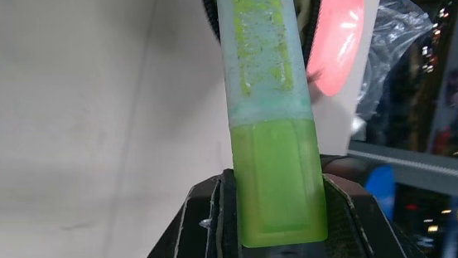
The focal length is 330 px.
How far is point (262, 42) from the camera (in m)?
0.096
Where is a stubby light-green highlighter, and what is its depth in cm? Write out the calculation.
Pixel: (272, 131)
Edge pixels: (227, 100), (307, 92)
Apparent size = √((307 - 227)² + (100 - 92)²) = 80 px
Actual size ≈ 2.3 cm
Distance = focal length × actual size / apparent size = 330 × 2.3 / 80 = 9.5 cm
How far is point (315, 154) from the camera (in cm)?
9.1
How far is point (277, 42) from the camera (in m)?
0.096
